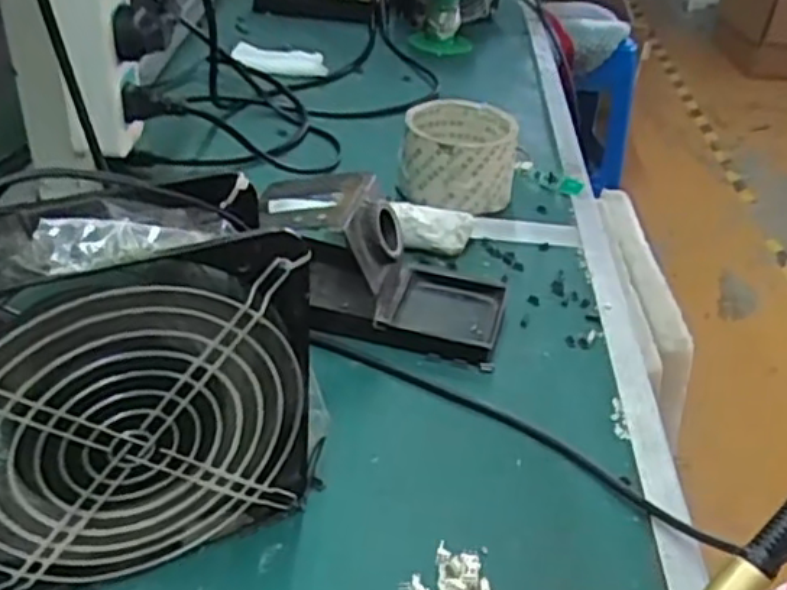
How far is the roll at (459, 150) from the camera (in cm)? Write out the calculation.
Opposite edges: (400, 156), (516, 156)
True size ≈ 8.7 cm
Apparent size = 516 − 400 = 116 px
Focal length ≈ 830 px
Distance = focal length × true size ÷ apparent size = 830 × 8.7 ÷ 116 = 62.2 cm
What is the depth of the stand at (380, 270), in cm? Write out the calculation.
Opposite edges: (266, 189), (489, 362)
True size ≈ 17.0 cm
Apparent size = √((489 − 266)² + (362 − 189)²) = 282 px
Distance = focal length × true size ÷ apparent size = 830 × 17.0 ÷ 282 = 50.0 cm
